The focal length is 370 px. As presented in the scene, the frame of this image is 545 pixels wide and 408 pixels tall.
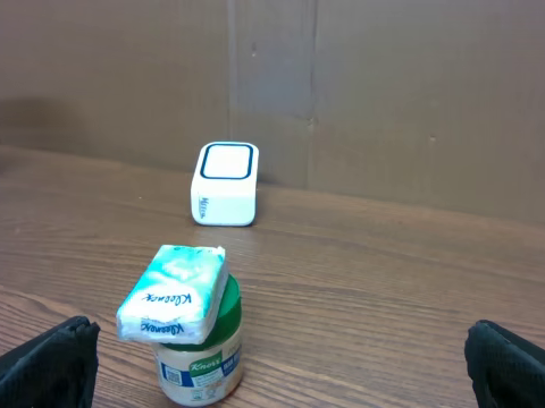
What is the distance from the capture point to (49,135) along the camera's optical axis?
0.840 metres

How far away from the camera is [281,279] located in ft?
1.373

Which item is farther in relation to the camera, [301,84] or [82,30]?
[82,30]

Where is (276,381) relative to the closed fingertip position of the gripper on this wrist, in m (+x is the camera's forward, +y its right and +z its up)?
(0.202, -0.001, -0.109)

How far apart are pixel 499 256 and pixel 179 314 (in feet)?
1.408

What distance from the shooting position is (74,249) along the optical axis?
0.470 m

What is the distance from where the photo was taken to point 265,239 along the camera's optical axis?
497 mm

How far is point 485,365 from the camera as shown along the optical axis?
8.4 centimetres

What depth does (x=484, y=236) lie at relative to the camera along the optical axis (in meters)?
0.513

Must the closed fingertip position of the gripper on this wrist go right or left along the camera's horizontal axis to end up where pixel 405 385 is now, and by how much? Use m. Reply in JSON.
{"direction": "right", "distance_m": 0.103}

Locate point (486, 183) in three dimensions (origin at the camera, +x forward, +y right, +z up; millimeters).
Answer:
(552, 332, 33)

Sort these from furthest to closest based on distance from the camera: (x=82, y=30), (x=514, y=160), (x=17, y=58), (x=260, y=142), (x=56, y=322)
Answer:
(x=17, y=58), (x=82, y=30), (x=260, y=142), (x=514, y=160), (x=56, y=322)

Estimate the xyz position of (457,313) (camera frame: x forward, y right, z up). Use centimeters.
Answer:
(36.8, 19.0, -11.3)

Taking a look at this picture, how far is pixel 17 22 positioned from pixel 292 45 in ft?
1.894

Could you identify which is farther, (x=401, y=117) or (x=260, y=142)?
(x=260, y=142)

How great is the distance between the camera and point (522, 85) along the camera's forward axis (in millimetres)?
485

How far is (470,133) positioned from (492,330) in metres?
0.530

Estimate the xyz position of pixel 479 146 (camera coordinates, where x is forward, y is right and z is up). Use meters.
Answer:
(0.535, 0.311, 0.086)

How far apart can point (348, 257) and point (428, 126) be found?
9.93 inches

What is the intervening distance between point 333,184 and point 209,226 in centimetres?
23.5

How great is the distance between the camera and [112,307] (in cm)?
37.5

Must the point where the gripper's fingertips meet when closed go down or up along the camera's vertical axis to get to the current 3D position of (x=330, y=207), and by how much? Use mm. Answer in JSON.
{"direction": "up", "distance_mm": 28}

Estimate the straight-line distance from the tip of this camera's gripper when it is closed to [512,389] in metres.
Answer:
0.051

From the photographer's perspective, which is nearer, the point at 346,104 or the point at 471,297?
the point at 471,297

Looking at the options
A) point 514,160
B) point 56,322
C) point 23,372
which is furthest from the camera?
point 514,160

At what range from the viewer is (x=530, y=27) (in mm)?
457

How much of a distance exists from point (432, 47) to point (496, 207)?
0.881ft
